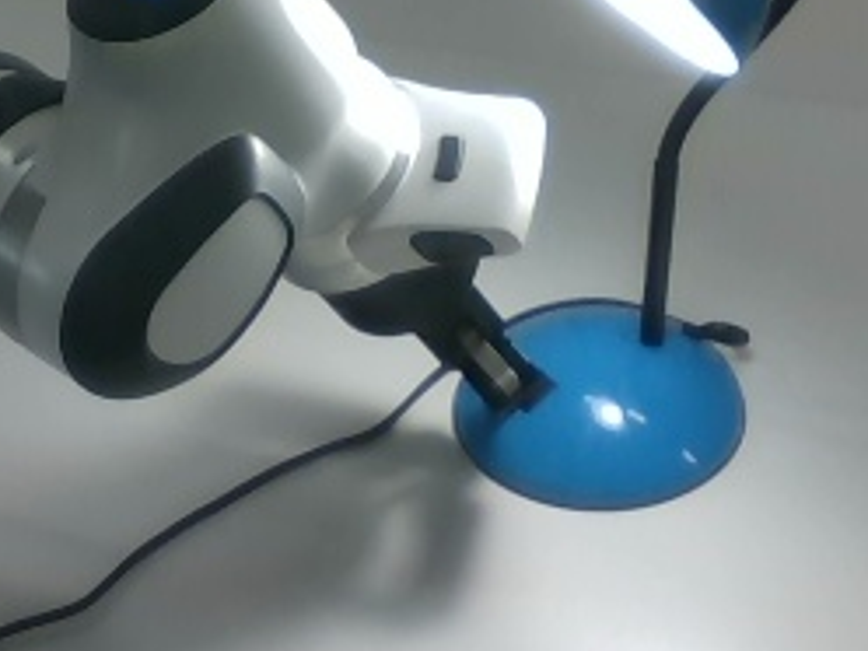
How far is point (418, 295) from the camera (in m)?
0.90
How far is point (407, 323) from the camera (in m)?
0.91
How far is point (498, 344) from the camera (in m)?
0.97
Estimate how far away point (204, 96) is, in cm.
76.6
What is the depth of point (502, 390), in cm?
92.3
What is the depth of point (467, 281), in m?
0.91
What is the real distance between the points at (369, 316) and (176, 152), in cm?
17.5
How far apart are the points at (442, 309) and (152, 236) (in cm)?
19.4
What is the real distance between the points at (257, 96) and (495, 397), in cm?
22.3
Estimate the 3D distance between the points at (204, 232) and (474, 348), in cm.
21.1
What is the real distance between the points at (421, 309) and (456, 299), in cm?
1.7
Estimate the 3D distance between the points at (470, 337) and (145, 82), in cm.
24.2
